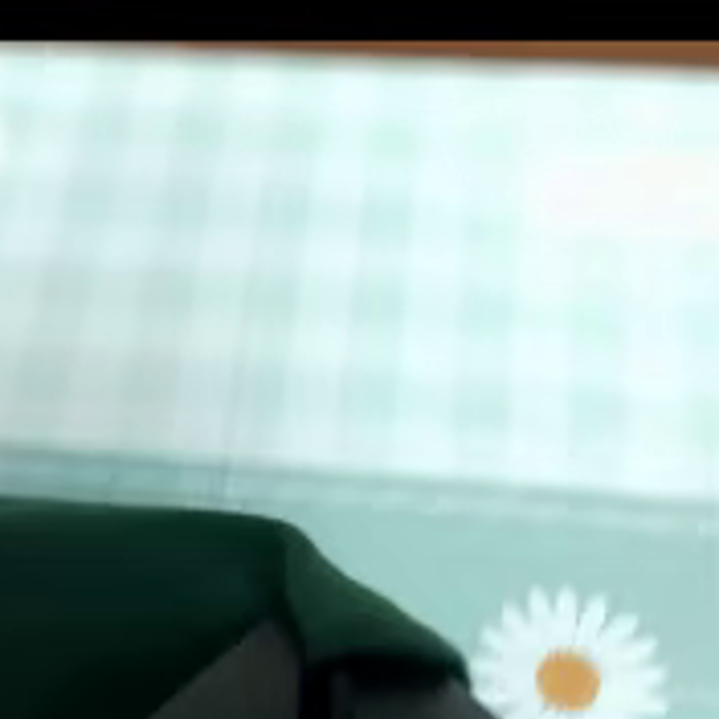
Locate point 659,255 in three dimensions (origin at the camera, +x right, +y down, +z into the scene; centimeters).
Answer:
(22.4, -7.7, 72.2)

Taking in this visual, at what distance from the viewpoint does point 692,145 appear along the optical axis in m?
0.77

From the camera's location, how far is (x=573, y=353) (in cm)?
68.3

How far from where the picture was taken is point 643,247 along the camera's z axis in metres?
0.72

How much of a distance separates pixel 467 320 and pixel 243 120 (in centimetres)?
25.5

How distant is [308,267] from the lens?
718 mm

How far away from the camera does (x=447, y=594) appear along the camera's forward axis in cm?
60.2

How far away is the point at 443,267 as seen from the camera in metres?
0.72

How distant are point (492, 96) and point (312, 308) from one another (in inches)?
9.44

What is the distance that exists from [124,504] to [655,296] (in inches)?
16.23

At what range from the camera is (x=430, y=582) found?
1.988ft

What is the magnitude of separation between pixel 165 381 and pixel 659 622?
0.37m

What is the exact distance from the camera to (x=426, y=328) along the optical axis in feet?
2.28

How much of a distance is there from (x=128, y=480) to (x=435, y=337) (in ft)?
0.80

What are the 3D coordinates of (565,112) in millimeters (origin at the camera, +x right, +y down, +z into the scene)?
(165, -197, 781)

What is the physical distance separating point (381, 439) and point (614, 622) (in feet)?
0.64

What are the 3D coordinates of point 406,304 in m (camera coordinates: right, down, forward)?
(0.035, -0.041, 0.703)

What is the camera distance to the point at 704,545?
61.5cm
